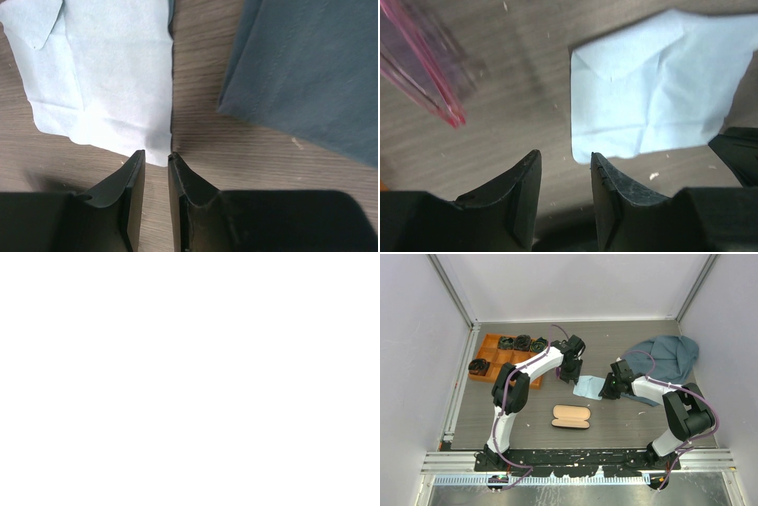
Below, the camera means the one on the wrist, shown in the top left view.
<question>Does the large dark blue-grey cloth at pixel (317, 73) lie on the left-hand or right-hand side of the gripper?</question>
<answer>right</answer>
